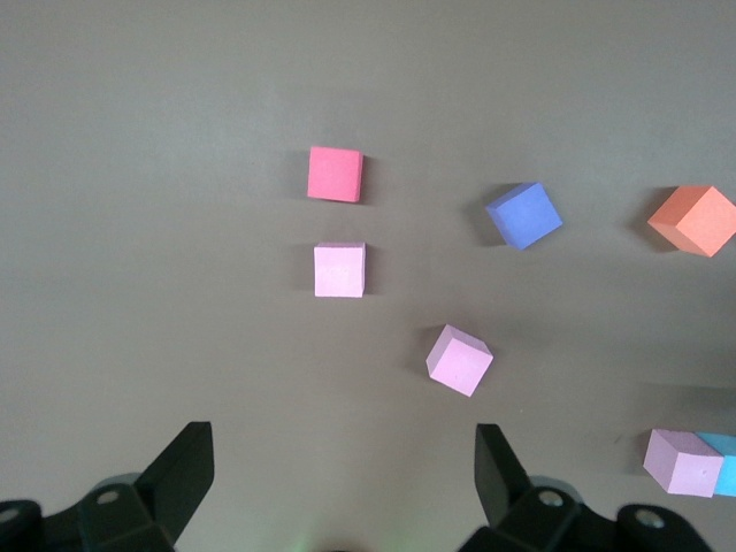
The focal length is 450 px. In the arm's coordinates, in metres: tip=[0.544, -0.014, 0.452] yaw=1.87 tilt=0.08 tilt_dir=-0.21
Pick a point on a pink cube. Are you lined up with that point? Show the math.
Pink cube: pixel (458, 361)
Spot straight below the gripper: (377, 273)
Error right in the image ≈ 0.103 m
Error up in the image ≈ -0.109 m
Image right, in the arm's axes = (cos(yaw), sin(yaw)) = (cos(1.87), sin(1.87)) = (-0.295, 0.956)
Image up, in the arm's axes = (-sin(yaw), cos(yaw)) = (-0.956, -0.295)
Move = error right × image right + error up × image up = 0.103 × (-0.295, 0.956) + (-0.109) × (-0.956, -0.295) = (0.074, 0.131) m
Target = tip + move = (0.544, -0.014) + (0.074, 0.131) = (0.618, 0.117) m
Distance to move = √(0.074² + 0.131²) = 0.150 m
Lined up (within 0.02 m)? 0.150 ≥ 0.02, so no
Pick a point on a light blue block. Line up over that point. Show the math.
Light blue block: pixel (524, 215)
Spot straight below the gripper: (377, 273)
Error right in the image ≈ 0.180 m
Error up in the image ≈ 0.076 m
Image right, in the arm's axes = (cos(yaw), sin(yaw)) = (cos(1.87), sin(1.87)) = (-0.295, 0.956)
Image up, in the arm's axes = (-sin(yaw), cos(yaw)) = (-0.956, -0.295)
Move = error right × image right + error up × image up = 0.180 × (-0.295, 0.956) + 0.076 × (-0.956, -0.295) = (-0.126, 0.150) m
Target = tip + move = (0.544, -0.014) + (-0.126, 0.150) = (0.418, 0.136) m
Distance to move = √((-0.126)² + 0.150²) = 0.196 m
Lined up before moving (within 0.02 m)? 0.196 ≥ 0.02, so no
